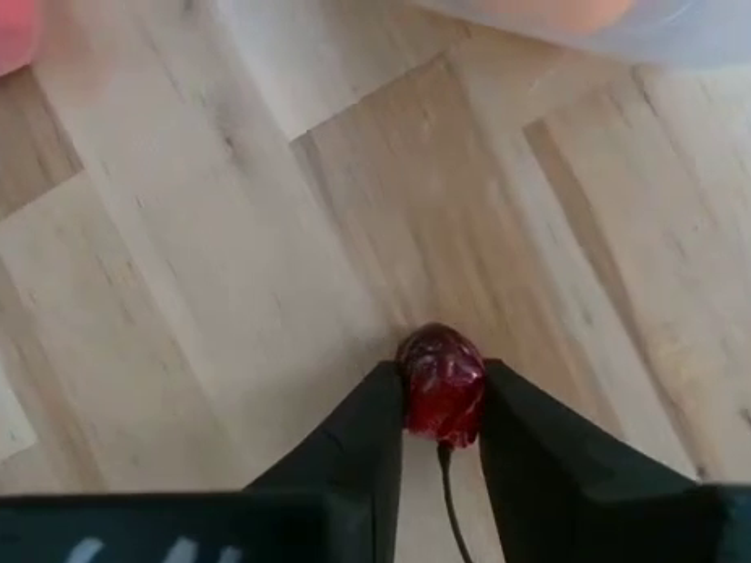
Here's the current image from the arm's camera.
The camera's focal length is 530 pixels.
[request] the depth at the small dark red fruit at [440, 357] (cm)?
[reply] approx. 9.9 cm
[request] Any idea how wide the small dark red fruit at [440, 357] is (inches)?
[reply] approx. 0.6 in
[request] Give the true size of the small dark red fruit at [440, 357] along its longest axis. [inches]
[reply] approx. 0.9 in
